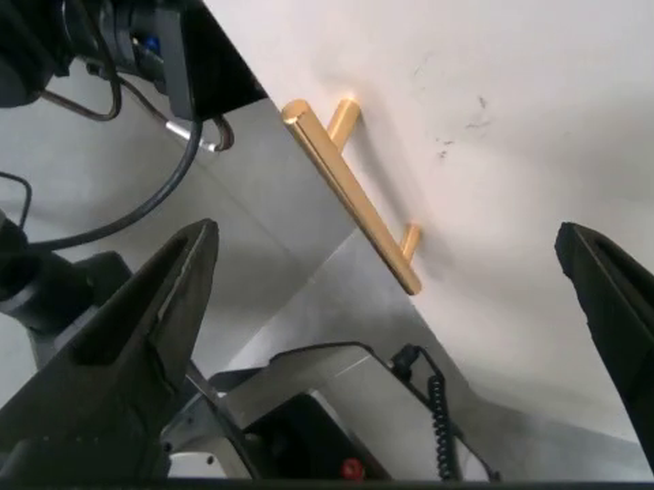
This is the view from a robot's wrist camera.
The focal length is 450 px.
As seen in the photo, which lies farther from the camera: the surface at (166, 210) or the surface at (545, 456)? the surface at (166, 210)
Tell me the distance between the surface at (52, 173) and the surface at (331, 291). In centimetres, please. approx. 56.4 cm
Depth estimate for the surface at (52, 173), please. In centimetres, please. approx. 64.6 cm
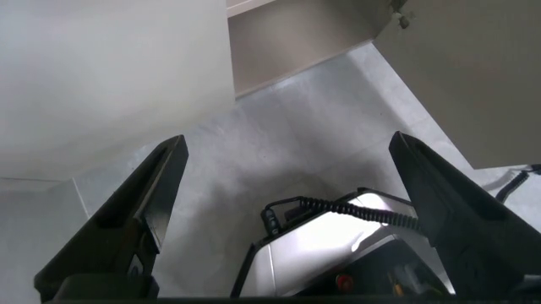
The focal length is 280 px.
As seen in the photo, which lies farther from the camera: the surface at (95, 41) or the grey floor at pixel (295, 110)? the grey floor at pixel (295, 110)
Tell me the distance between the surface at (268, 192) and the grey floor at pixel (295, 110). In centimetres, please. approx. 23.9 cm
Depth estimate for the surface at (268, 192), please. In centimetres, please. approx. 72.3 cm
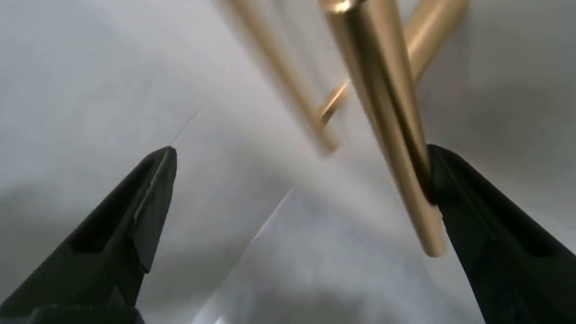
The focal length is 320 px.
As seen in the photo, which lies farther from the camera: the surface at (178, 85) or the surface at (67, 50)? the surface at (178, 85)
Tell me the distance between the surface at (155, 128) and the surface at (232, 228). In centimetres, please. approx. 34.8 cm
Depth estimate for the surface at (155, 128), please. In centimetres, please. approx. 53.2 cm
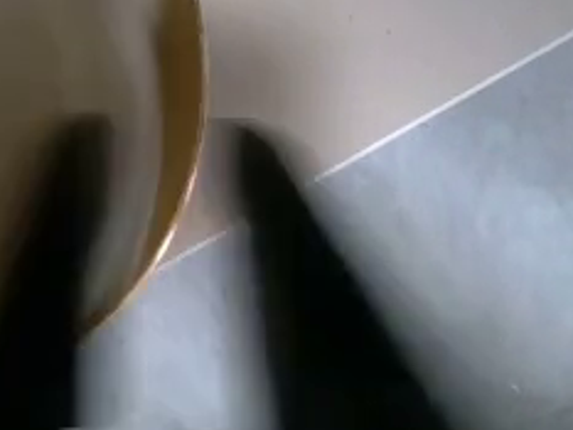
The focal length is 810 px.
As seen in the photo, which lies farther from the camera: the surface at (306, 45) or the surface at (522, 359)? the surface at (522, 359)
Tell me the distance between the surface at (212, 359) and the surface at (227, 47). In centimetres, please. approx. 49.4 cm
Depth estimate for the surface at (507, 283), please. In centimetres, please. approx. 60.8 cm
